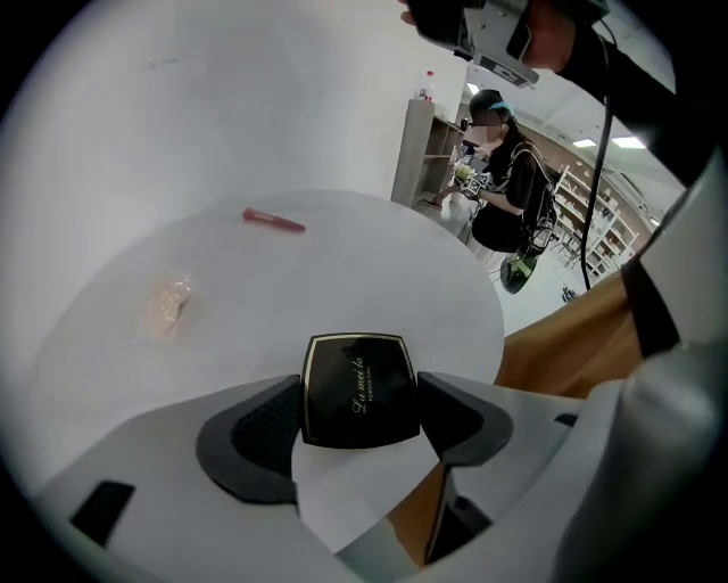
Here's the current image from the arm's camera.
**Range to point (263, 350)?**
Roughly 117 mm.

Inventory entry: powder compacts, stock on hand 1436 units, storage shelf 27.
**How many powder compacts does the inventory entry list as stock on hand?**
1436 units

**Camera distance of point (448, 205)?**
Around 1168 mm.

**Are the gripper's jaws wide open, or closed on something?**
Closed on something

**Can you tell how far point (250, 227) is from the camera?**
That's 212 mm.

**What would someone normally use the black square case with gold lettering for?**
It is normally used to hold pressed face powder for makeup.

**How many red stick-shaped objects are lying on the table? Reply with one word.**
One

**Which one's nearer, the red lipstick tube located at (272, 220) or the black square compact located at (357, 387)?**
The black square compact is nearer.

